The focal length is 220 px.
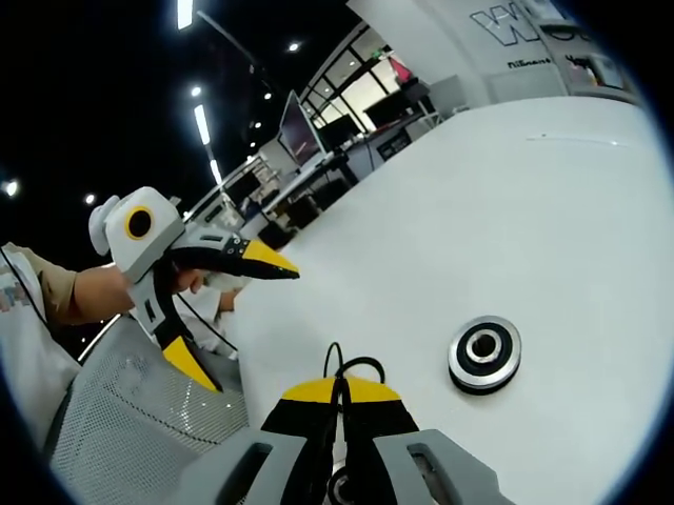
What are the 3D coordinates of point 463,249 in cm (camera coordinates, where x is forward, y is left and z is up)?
(18.1, -11.3, 1.6)

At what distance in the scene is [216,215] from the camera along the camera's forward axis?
4092mm

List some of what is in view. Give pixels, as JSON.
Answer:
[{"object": "rubber ring", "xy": [356, 367]}]

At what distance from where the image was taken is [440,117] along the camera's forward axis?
1757 mm

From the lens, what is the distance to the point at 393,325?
0.17 meters

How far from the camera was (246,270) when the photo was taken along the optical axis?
168 mm

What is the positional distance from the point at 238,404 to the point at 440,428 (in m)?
0.21

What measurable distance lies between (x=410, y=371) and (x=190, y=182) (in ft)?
15.78

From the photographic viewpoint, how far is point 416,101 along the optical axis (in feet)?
5.57

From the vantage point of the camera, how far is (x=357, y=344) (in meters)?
0.18

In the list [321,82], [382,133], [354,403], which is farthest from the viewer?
[321,82]

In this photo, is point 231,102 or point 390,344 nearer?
point 390,344

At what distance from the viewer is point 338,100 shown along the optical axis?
10.398ft

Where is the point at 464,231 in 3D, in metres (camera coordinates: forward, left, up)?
(0.197, -0.126, 0.036)

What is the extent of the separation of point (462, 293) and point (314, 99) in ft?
15.28

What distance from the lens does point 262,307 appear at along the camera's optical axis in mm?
353

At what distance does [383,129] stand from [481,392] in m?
2.25

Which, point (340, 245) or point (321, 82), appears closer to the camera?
point (340, 245)
